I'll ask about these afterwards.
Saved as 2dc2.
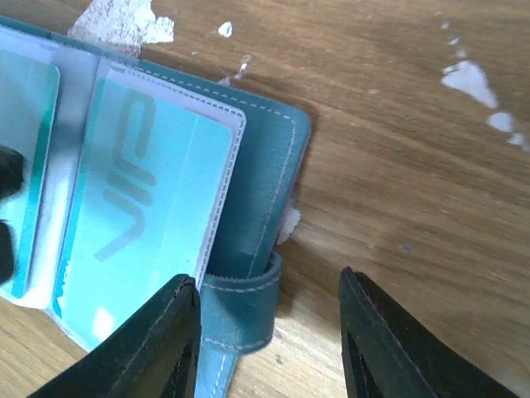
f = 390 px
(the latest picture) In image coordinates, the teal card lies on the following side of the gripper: left.
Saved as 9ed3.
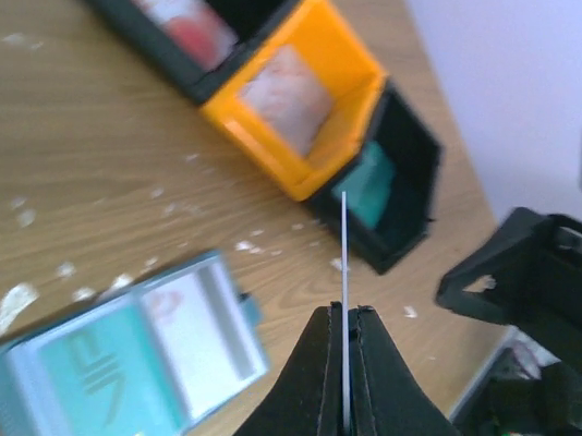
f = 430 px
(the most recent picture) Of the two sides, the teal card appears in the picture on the left.
